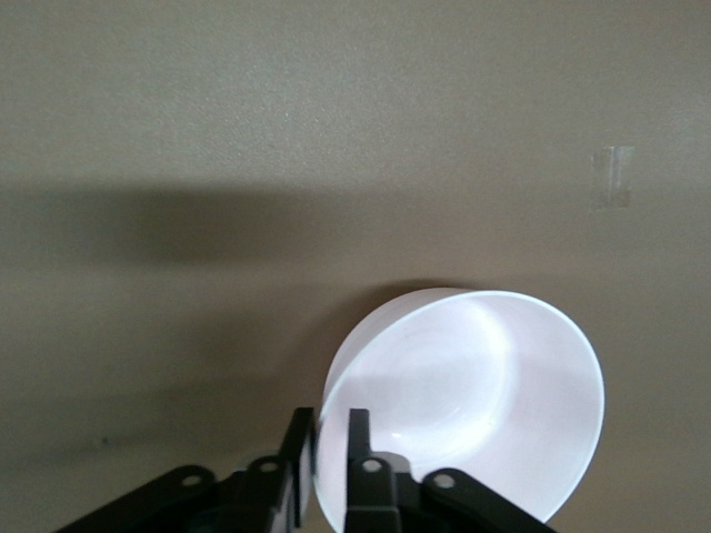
Q: What is the distance between the camera and the pink bowl seen at (479, 405) in cm? Return JSON.
A: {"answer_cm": 19.7}
Q: Can you see whether the surface at (544, 69) or the surface at (234, 38) is farther from the camera? Return JSON.
A: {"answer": "surface at (544, 69)"}
Q: Work out how far the surface at (341, 221) is from the camera's viewpoint. Answer in cm. Return JSON.
A: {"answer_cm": 17.3}
Q: What distance is the surface at (486, 147) from the camera at in cm? Return JSON.
A: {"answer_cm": 18.0}
